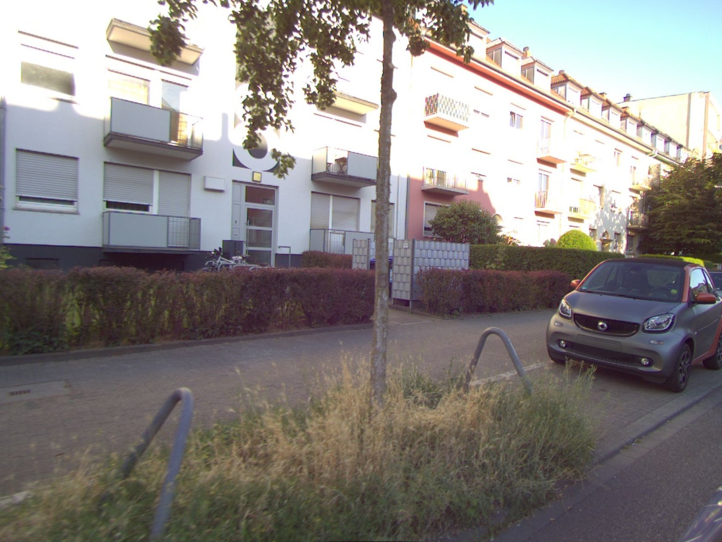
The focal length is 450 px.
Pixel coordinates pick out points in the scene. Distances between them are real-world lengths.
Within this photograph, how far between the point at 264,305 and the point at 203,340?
3.40 feet

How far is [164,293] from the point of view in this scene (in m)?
6.14

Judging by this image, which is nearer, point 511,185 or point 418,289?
point 418,289

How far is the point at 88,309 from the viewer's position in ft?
18.8

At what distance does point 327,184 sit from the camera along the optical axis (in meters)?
16.7

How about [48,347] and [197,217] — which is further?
[197,217]

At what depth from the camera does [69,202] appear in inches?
474

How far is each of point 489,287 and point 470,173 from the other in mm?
12285

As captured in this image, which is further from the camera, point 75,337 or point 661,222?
point 661,222

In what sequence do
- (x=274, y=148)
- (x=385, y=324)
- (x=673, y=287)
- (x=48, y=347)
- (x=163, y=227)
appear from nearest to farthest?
(x=274, y=148), (x=48, y=347), (x=673, y=287), (x=385, y=324), (x=163, y=227)

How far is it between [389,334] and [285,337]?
1831 millimetres

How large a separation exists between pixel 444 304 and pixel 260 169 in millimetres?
8203

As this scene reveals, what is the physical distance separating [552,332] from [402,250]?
5.26 meters

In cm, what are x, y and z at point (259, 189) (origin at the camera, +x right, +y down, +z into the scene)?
(-375, -289, 1671)

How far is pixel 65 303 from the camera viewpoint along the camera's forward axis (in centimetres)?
555

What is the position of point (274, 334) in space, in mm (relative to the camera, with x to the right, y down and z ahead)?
(-1376, 985, 7209)

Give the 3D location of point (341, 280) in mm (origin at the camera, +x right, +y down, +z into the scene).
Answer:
(-332, 170, 8063)

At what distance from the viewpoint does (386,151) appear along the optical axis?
3.09 m

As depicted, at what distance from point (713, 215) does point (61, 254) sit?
3876cm

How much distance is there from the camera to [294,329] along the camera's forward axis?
24.5ft

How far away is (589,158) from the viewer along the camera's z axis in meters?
29.3

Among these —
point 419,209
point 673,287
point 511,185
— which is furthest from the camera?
point 511,185

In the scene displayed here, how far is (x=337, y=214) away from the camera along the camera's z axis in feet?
56.3
